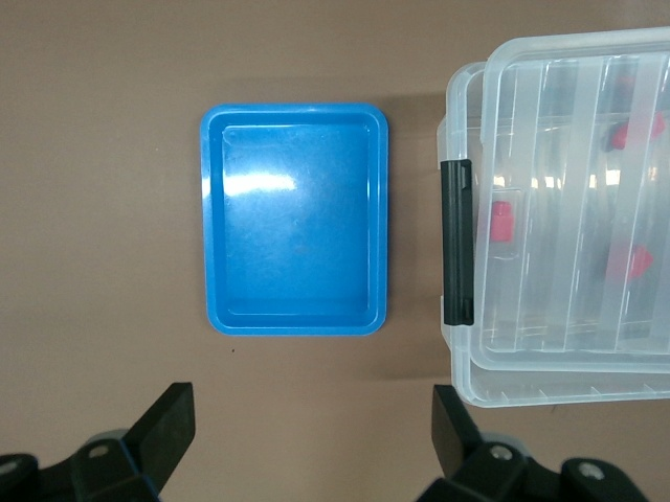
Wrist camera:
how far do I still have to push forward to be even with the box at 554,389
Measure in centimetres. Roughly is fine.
29 cm
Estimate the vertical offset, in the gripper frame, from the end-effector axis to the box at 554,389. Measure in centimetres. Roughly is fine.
down by 12 cm
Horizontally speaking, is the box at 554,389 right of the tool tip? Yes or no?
yes
